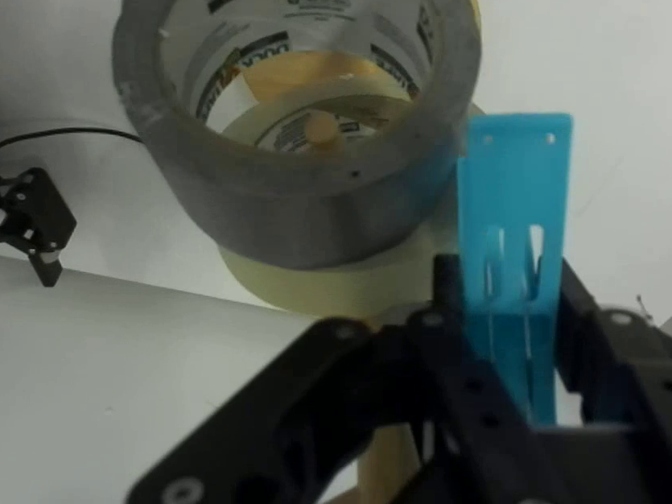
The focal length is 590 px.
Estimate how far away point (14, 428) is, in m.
0.470
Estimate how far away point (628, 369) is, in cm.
10.3
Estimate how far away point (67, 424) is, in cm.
48.1
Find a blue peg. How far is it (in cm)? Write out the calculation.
Location: (516, 199)
Endpoints: (461, 264), (561, 269)
Apparent size = √((561 − 461)² + (269 − 264)²) = 100 px
Physical size ≈ 2.4 cm
Depth = focal length × physical size ÷ apparent size = 590 × 2.4 ÷ 100 = 14.2 cm
